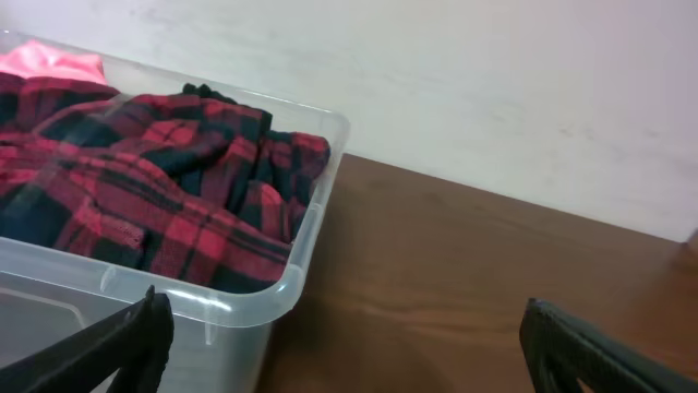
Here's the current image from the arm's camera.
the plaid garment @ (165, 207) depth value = 0.178 metres.
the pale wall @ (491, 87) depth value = 0.550 metres.
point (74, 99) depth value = 0.255 metres.
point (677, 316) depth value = 0.428 metres.
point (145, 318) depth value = 0.083 metres.
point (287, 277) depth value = 0.156 metres.
